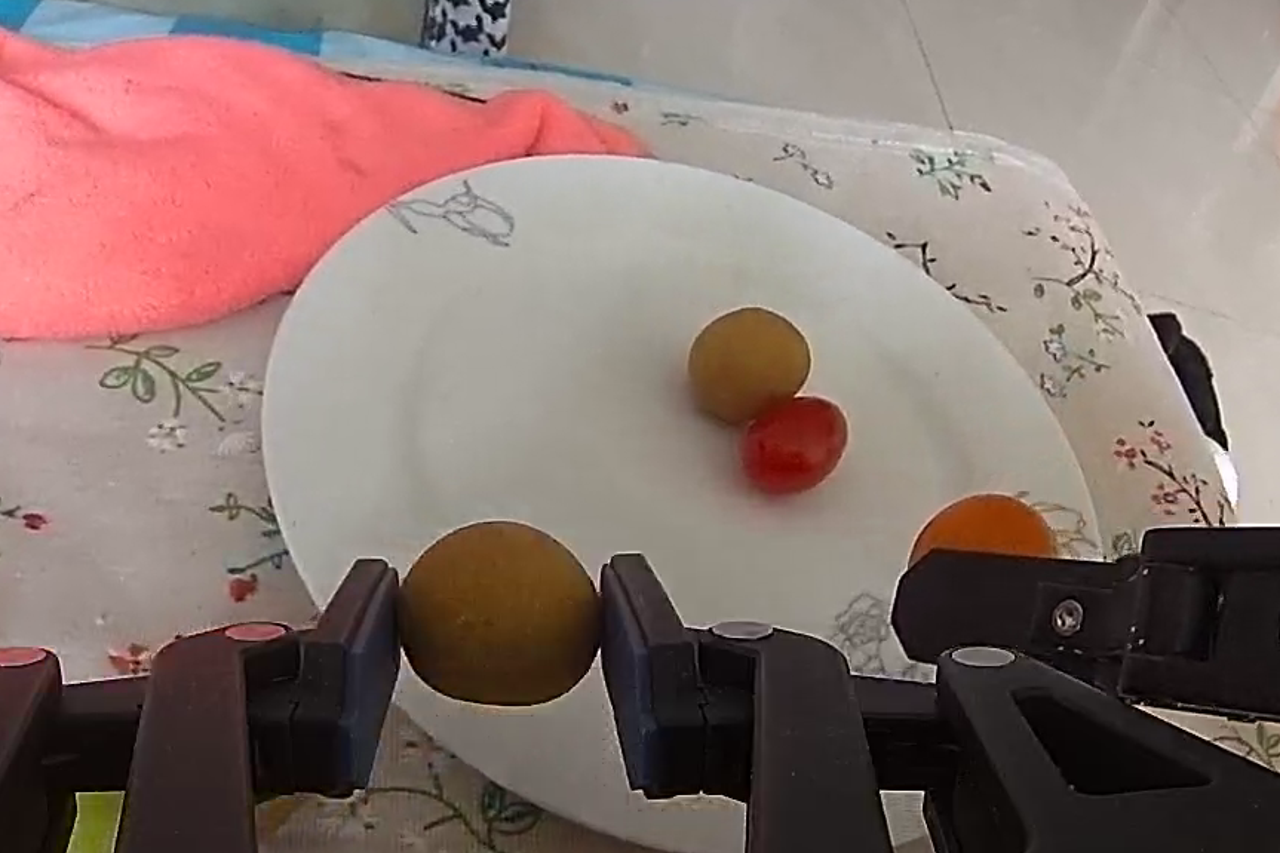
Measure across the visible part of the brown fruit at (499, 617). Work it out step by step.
Real size ~ 2.4 cm
Edge pixels: (499, 521), (499, 705)
Size in the image = 705 - 521 = 184 px
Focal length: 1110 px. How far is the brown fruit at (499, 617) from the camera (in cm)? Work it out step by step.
Distance = focal length * real size / size in the image = 1110 * 2.4 / 184 = 14.5 cm
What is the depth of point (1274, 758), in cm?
22.9
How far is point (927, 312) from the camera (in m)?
0.310
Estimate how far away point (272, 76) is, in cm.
31.6
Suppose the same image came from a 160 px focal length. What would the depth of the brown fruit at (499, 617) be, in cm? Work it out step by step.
Distance = focal length * real size / size in the image = 160 * 2.4 / 184 = 2.1 cm
